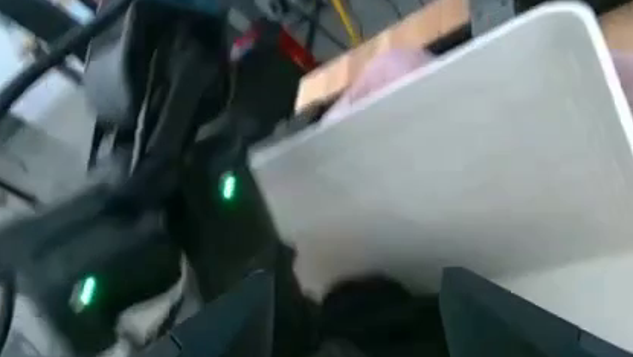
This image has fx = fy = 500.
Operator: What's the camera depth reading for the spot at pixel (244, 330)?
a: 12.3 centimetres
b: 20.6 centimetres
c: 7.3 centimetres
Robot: c
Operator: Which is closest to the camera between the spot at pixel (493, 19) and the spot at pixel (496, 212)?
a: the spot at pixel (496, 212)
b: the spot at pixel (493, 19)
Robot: a
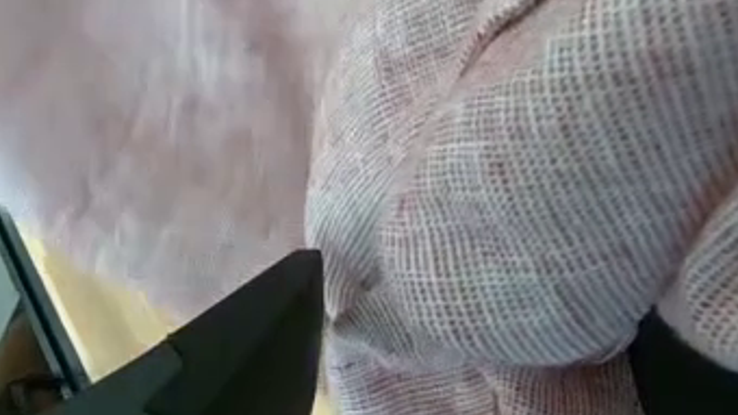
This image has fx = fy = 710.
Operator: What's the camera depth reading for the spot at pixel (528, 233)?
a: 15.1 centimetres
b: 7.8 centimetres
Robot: b
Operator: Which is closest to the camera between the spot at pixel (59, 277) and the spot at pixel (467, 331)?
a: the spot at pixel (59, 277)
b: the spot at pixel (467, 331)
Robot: b
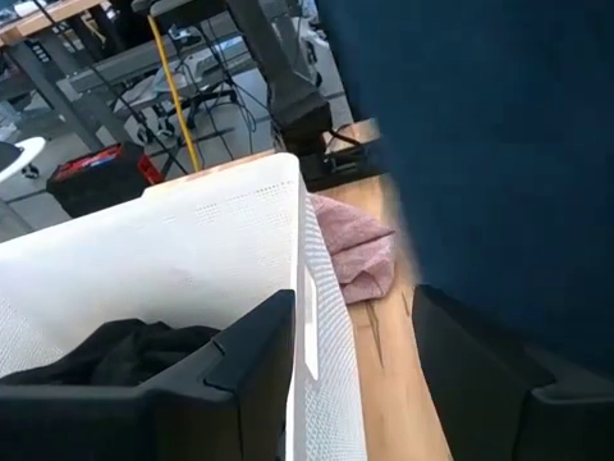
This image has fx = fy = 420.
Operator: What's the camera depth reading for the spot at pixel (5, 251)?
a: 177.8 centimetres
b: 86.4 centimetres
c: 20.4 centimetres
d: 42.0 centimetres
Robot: d
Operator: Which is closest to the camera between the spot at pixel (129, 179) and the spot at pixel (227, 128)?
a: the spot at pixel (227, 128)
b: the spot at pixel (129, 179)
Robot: b
